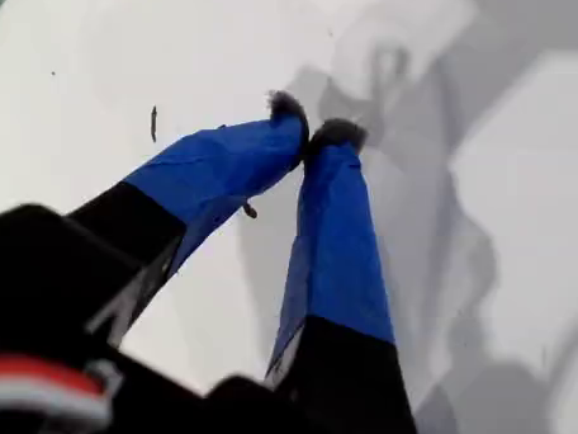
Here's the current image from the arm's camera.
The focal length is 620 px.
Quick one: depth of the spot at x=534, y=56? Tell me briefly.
Maybe 14.3 cm.

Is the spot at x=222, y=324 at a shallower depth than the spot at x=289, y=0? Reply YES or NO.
NO

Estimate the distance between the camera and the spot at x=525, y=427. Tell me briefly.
Maybe 16.3 cm.

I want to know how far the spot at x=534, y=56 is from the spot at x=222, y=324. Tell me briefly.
Around 13.4 cm, point to point.

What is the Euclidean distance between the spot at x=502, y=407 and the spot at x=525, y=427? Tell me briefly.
Somewhere around 0.7 cm.

